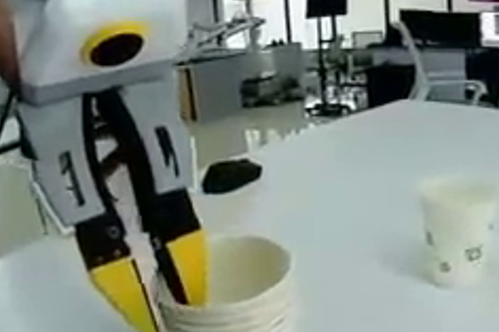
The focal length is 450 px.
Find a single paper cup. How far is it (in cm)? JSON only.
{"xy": [457, 227], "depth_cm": 34.6}
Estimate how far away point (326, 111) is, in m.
4.934
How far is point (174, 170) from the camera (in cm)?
21.5
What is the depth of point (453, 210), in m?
0.339
